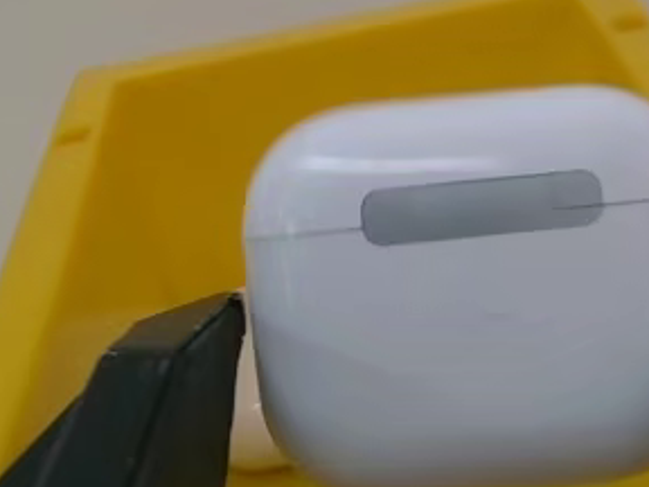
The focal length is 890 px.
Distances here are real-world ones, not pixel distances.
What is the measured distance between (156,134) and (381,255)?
0.108 metres

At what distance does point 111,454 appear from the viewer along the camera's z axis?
6.6 cm

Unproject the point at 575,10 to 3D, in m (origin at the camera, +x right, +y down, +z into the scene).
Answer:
(0.048, -0.044, 0.166)

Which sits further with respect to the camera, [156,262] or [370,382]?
[156,262]

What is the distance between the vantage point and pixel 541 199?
89 millimetres

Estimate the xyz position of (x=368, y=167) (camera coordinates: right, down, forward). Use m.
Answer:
(0.005, -0.008, 0.091)

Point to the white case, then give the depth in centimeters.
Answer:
(481, 291), 8.8 centimeters

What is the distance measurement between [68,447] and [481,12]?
129mm

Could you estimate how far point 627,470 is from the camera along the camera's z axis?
0.090 metres

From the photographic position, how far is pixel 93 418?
7.1 centimetres

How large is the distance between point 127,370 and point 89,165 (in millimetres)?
94

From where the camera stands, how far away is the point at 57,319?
0.138 meters

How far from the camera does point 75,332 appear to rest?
14.2 cm

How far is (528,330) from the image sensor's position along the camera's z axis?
87 millimetres

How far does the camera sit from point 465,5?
171 mm

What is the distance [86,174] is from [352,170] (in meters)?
0.086

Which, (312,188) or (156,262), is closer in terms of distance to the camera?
(312,188)
